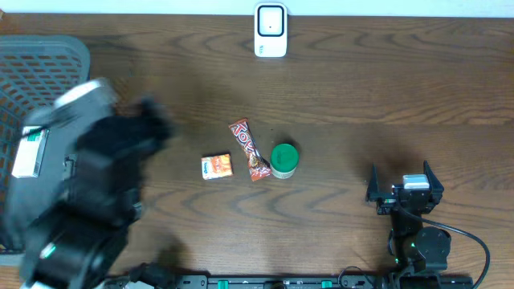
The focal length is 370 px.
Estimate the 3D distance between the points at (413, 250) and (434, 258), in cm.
3.5
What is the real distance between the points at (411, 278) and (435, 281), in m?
0.039
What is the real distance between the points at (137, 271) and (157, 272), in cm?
3.8
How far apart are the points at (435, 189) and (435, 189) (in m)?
0.002
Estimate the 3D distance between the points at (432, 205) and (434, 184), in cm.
4.1
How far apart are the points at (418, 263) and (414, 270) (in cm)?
1.8
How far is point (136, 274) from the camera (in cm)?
67.5
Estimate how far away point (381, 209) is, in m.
0.723
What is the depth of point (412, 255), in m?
0.620
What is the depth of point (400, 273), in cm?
65.0
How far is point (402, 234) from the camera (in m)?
0.676
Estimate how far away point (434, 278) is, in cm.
65.1
